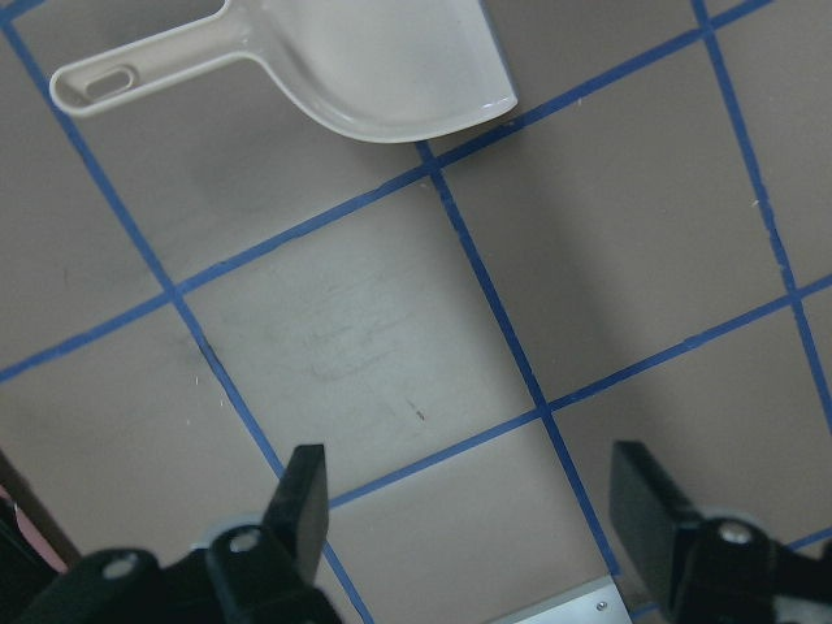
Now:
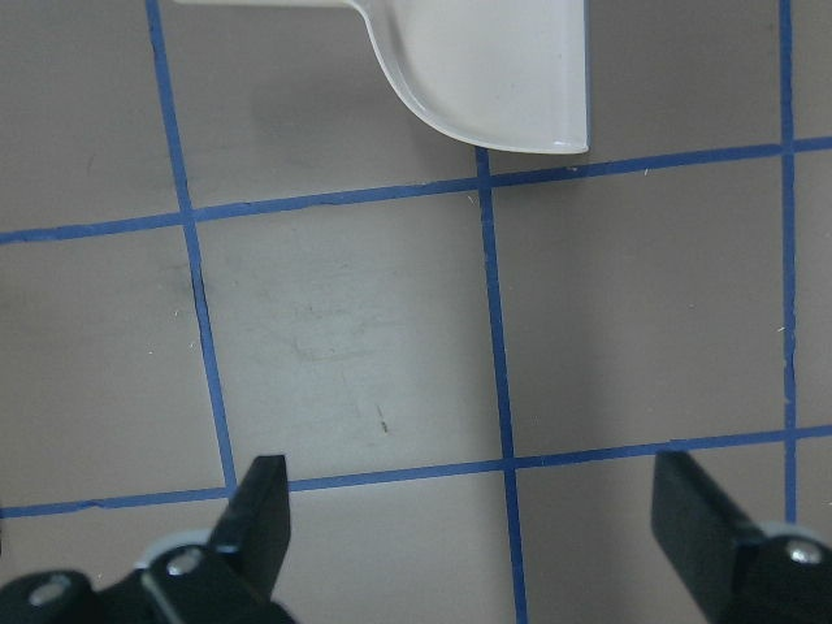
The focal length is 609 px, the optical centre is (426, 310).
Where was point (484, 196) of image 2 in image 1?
[436, 179]
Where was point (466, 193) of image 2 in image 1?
[418, 182]
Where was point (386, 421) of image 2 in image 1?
[421, 410]
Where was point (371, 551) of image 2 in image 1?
[447, 526]
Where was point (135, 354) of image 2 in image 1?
[176, 429]
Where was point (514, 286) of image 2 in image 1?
[492, 251]
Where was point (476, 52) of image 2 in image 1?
[380, 45]
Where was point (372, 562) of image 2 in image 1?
[451, 534]
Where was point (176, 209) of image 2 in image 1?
[160, 291]
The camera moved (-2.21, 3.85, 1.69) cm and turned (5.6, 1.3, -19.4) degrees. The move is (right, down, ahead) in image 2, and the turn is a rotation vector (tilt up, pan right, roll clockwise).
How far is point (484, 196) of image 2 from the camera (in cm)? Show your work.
In image 1: (436, 179)
Lens distortion: small
Without the rotation = (436, 179) rotated by (-5.6, -1.3, 19.4) degrees = (455, 247)
Disparity in y = 247 - 196 = 51 px
Pixels from centre = 247 - 310 = -63 px
Depth = (focal length * move down - pixels from centre * move ahead) / disparity = (609 * 3.85 - (-63) * 1.69) / 51 = (2344.65 - (-106.47)) / 51 = 2451.12 / 51 = 48.1 cm
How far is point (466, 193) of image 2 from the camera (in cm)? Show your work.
In image 1: (418, 182)
Lens distortion: small
Without the rotation = (418, 182) rotated by (-5.6, -1.3, 19.4) degrees = (437, 244)
Disparity in y = 244 - 193 = 51 px
Pixels from centre = 244 - 310 = -66 px
Depth = (focal length * move down - pixels from centre * move ahead) / disparity = (609 * 3.85 - (-66) * 1.69) / 51 = (2344.65 - (-111.54)) / 51 = 2456.19 / 51 = 48.2 cm
